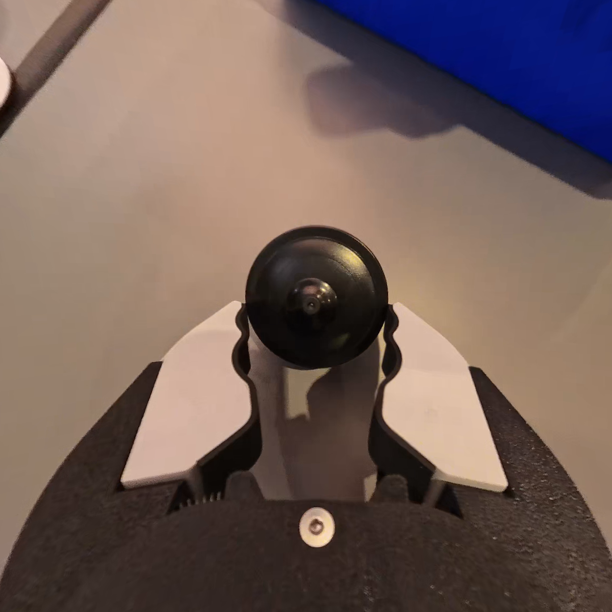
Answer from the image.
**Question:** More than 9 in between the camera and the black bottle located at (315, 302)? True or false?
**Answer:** false

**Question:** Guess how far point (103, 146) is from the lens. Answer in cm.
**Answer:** 20 cm

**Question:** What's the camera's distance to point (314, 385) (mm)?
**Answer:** 169 mm

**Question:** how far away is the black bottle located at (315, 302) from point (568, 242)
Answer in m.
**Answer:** 0.17 m

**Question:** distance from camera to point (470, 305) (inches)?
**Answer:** 7 in

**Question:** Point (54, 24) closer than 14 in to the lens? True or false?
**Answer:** true

